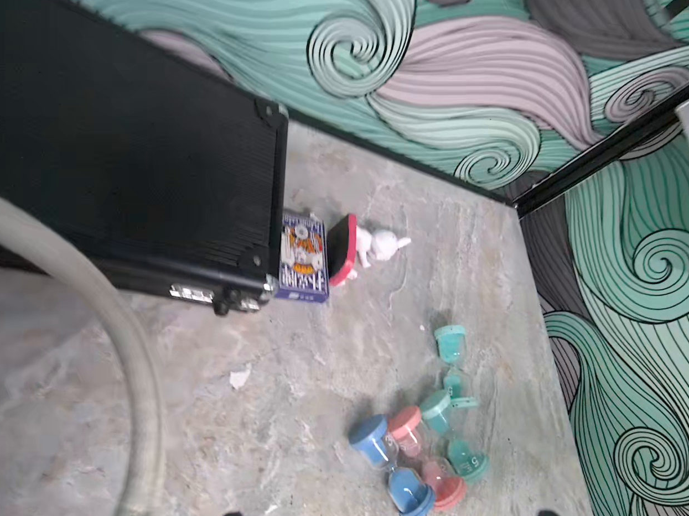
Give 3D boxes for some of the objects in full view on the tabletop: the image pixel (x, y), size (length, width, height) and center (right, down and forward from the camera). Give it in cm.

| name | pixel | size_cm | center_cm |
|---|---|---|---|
| red and black object | [341, 237] | [6.9, 1.6, 5.1] | [-0.7, 0.1, 43.6] |

